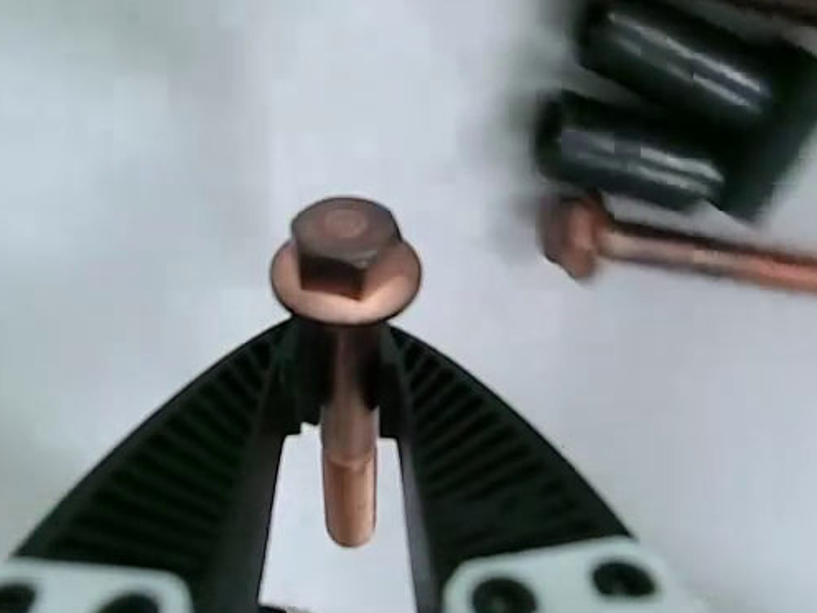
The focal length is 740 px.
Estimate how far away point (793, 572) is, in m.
0.224
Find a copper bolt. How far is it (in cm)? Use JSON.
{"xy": [580, 229], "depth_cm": 16.6}
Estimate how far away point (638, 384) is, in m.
0.197
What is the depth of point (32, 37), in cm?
16.3
